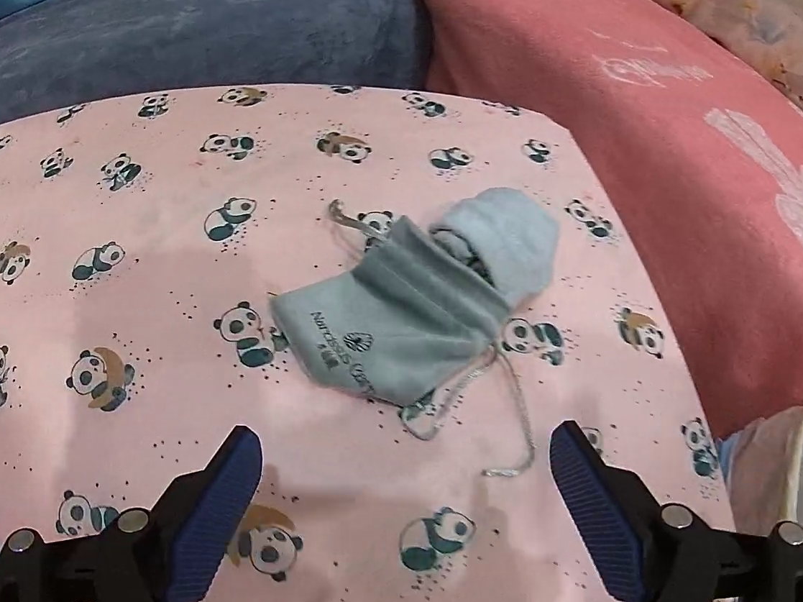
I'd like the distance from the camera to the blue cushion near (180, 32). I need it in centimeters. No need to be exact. I'd estimate 37 centimeters.
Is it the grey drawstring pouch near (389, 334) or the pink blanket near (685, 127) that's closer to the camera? The closer one is the grey drawstring pouch.
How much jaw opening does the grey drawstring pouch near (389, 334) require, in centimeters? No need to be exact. Somewhere near 7 centimeters.
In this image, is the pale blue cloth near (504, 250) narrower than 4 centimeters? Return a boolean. false
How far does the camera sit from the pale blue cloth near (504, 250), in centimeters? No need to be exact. Close to 20 centimeters.
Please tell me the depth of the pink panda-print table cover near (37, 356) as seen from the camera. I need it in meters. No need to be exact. It's 0.16 meters away.
